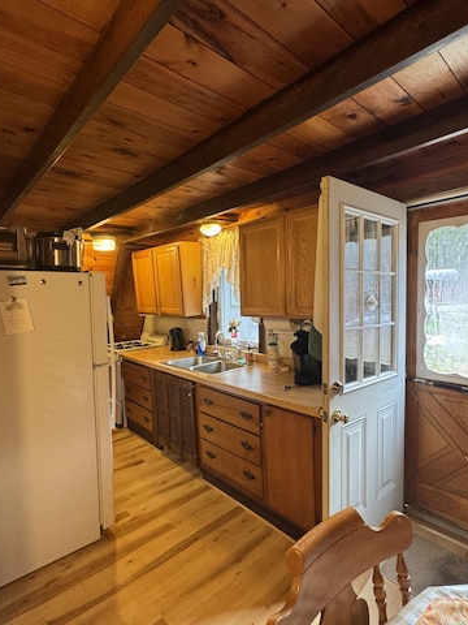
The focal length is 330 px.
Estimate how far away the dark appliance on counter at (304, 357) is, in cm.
229.1
